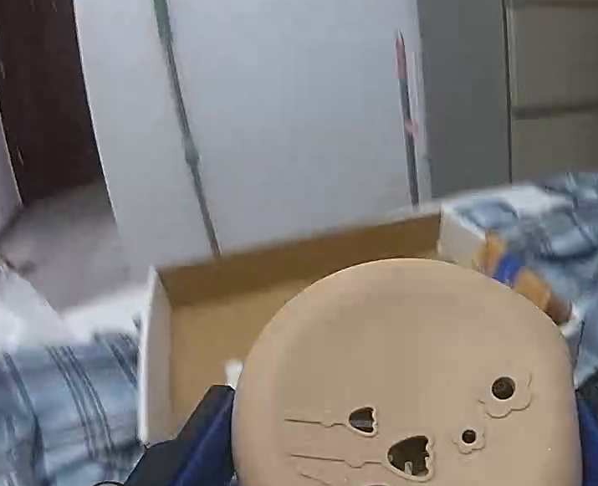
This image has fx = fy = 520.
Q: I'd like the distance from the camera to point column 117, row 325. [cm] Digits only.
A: 41.6
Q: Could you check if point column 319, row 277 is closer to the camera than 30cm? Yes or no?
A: No.
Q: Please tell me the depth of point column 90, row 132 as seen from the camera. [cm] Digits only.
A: 370.7
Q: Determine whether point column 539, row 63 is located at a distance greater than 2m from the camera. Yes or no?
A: No.
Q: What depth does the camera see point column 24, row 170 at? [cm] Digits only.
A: 368.1
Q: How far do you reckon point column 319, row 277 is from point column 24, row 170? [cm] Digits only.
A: 401.4
